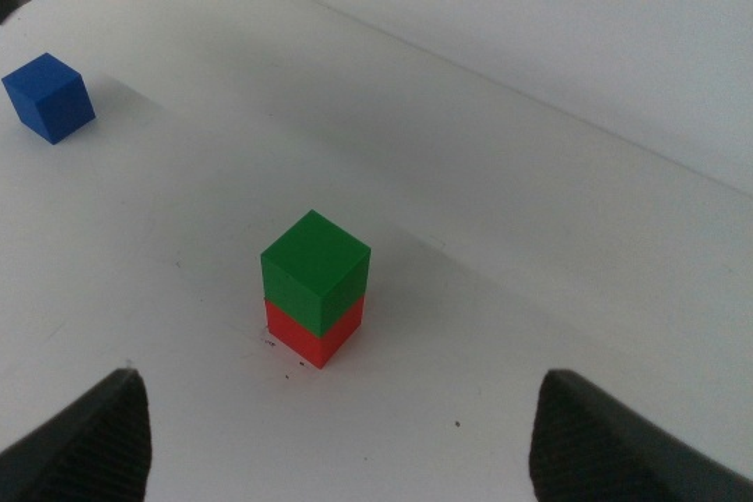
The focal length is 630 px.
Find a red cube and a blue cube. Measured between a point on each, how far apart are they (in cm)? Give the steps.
Red cube: at (310, 335), depth ~ 42.6 cm
Blue cube: at (49, 98), depth ~ 55.5 cm
Gap across the image ~ 29.6 cm
Depth gap = 55.5 - 42.6 = 12.9 cm
Total distance = sqrt(gap across the image**2 + depth gap**2) = sqrt(29.6**2 + 12.9**2) = 32.3 cm
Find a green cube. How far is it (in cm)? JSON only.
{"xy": [314, 262], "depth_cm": 38.7}
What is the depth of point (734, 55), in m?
0.500
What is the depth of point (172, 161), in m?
0.581
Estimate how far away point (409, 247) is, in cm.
53.1
